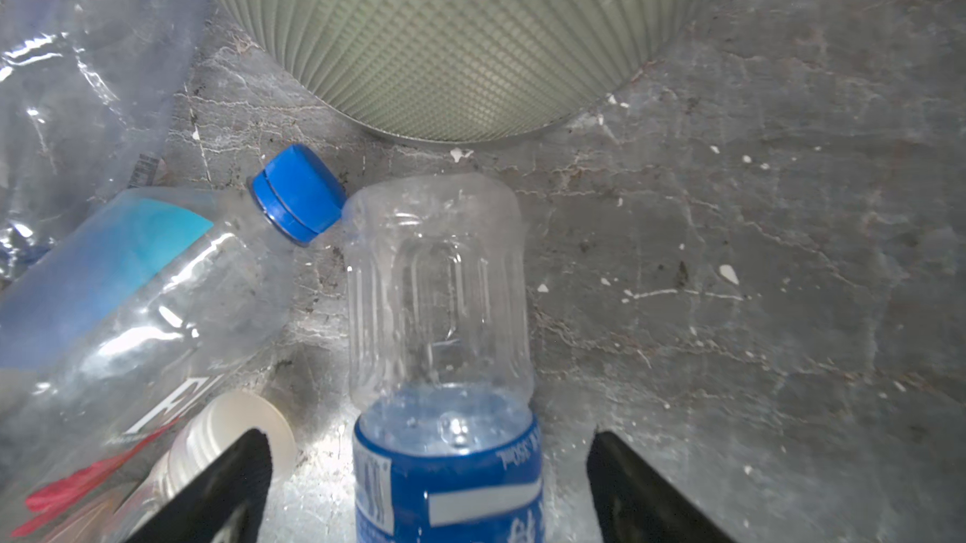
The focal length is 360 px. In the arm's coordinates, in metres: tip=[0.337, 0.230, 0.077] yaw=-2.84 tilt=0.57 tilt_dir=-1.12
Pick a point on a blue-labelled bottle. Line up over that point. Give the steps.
Blue-labelled bottle: pixel (449, 482)
Going straight down, the gripper lands at: (429, 432)
Error right in the image: about 0.005 m
Error up in the image: about -0.010 m
Image right, in the arm's axes = (cos(yaw), sin(yaw)) = (cos(-2.84), sin(-2.84)) = (-0.955, -0.297)
Image up, in the arm's axes = (-sin(yaw), cos(yaw)) = (0.297, -0.955)
Move = error right * image right + error up * image up = 0.005 * (-0.955, -0.297) + (-0.010) * (0.297, -0.955) = (-0.008, 0.008) m
Target = tip + move = (0.337, 0.230) + (-0.008, 0.008) = (0.329, 0.238) m
Length of the move = sqrt((-0.008)^2 + 0.008^2) = 0.011 m
Lined up before the move (within 0.02 m)? 0.011 < 0.02, so yes
